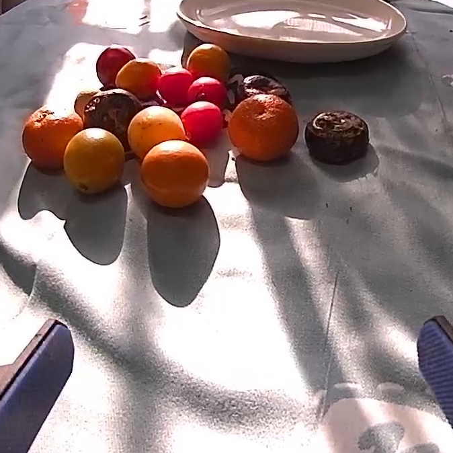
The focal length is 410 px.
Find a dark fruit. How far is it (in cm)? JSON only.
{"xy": [337, 136], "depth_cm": 25.7}
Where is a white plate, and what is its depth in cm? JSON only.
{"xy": [295, 21], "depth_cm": 45.6}
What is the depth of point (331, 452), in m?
0.12
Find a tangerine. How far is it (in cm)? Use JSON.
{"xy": [261, 128], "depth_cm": 25.1}
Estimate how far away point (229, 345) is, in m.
0.16
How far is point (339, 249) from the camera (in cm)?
20.9
